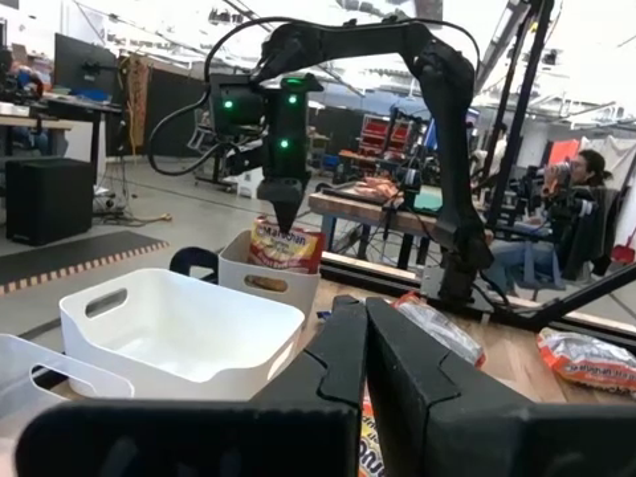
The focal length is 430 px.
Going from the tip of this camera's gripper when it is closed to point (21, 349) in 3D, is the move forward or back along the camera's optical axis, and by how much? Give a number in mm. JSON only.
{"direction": "forward", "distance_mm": 205}

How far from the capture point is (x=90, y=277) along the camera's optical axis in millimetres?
2688

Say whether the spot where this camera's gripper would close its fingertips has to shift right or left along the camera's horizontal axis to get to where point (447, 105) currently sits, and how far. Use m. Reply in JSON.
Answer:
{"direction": "right", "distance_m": 0.178}

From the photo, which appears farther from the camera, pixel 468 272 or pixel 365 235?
pixel 365 235

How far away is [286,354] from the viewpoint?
0.400m

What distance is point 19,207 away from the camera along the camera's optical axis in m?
3.033

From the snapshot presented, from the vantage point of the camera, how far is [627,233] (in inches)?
199.09

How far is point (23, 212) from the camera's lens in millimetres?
3034

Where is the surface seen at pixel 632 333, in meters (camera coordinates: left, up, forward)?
(-0.546, -0.164, 0.722)

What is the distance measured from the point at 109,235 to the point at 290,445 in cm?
389.9

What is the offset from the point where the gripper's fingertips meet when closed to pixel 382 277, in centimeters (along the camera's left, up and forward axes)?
(-11.3, -5.6, 72.7)

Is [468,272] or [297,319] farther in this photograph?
[468,272]

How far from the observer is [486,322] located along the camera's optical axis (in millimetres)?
713

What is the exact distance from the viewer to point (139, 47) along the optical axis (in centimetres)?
506.0

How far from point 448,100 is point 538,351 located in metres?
0.398

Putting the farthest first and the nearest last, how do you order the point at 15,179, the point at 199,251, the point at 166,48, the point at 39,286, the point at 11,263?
the point at 166,48, the point at 15,179, the point at 11,263, the point at 39,286, the point at 199,251

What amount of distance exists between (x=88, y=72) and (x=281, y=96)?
438.6 cm

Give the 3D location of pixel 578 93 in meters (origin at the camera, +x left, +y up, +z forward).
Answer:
(-3.010, 1.675, 4.860)

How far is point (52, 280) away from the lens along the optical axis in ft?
8.475

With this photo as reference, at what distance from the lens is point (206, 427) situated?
0.035 m

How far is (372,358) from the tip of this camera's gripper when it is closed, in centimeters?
2.3

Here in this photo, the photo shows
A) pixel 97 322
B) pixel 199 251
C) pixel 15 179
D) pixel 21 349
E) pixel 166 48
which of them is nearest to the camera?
pixel 21 349

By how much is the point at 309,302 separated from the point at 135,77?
17.195ft

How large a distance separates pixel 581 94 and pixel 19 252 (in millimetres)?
5678

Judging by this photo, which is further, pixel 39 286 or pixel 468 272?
pixel 39 286

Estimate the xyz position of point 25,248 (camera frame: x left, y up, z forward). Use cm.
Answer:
(199.6, -6.9, 296.5)

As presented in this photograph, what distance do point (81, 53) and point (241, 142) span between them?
14.293 ft
